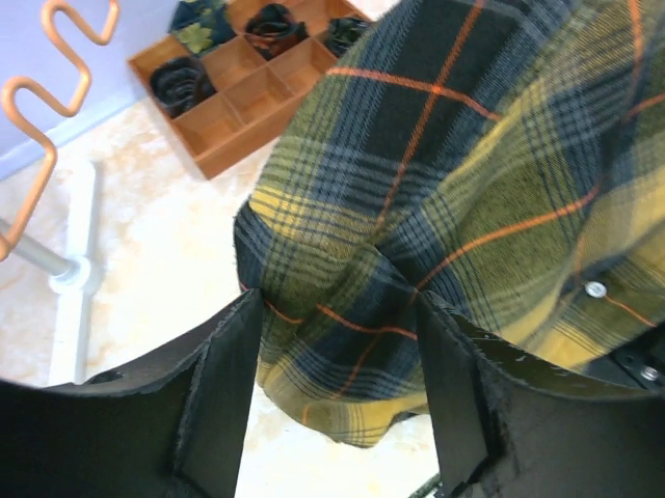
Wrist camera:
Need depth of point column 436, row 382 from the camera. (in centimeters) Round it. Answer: Around 12 cm.
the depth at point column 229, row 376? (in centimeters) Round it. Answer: Its depth is about 10 cm.
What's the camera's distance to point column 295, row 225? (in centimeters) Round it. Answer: Its depth is about 13 cm.
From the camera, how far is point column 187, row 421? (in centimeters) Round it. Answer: The camera is 8 cm from point column 187, row 421.
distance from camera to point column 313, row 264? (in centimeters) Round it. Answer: 14 cm or so.
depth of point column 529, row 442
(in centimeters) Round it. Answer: Maybe 6 cm.
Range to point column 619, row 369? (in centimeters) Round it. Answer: Point column 619, row 369 sits about 43 cm away.
